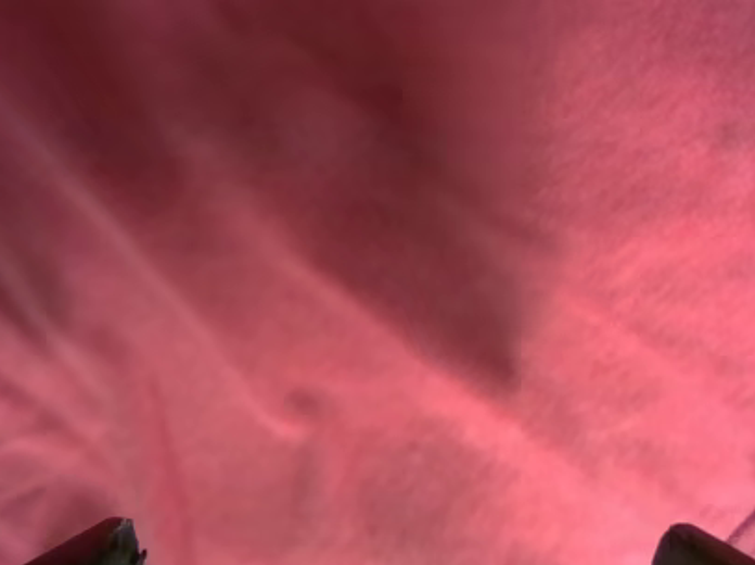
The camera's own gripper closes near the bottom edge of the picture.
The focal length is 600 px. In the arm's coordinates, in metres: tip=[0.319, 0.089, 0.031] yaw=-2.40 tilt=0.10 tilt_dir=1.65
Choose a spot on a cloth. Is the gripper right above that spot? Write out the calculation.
Cloth: at (403, 317)
Going straight down, the gripper lands at: (409, 393)
Offset right in the image ≈ -0.002 m
Offset up in the image ≈ 0.019 m
Image right, in the arm's axes = (cos(yaw), sin(yaw)) = (cos(-2.40), sin(-2.40)) = (-0.737, -0.675)
Image up, in the arm's axes = (-sin(yaw), cos(yaw)) = (0.675, -0.737)
Move = offset right × image right + offset up × image up = -0.002 × (-0.737, -0.675) + 0.019 × (0.675, -0.737) = (0.014, -0.013) m
New position = tip + move = (0.319, 0.089) + (0.014, -0.013) = (0.333, 0.076) m
Length of the move = √(0.014² + (-0.013)²) = 0.019 m
Lined up (within 0.02 m)? 0.019 < 0.02, so yes
